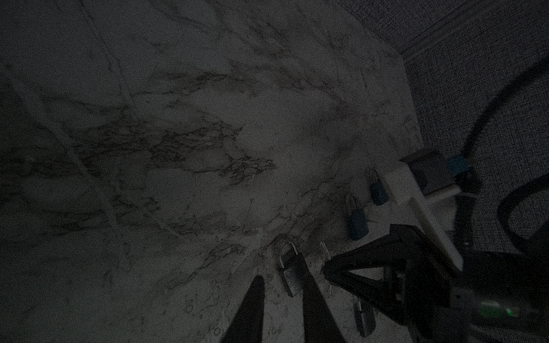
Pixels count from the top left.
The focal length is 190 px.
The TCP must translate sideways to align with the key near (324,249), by 0.055 metres right.
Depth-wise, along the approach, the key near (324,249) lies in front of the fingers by 0.117 metres.
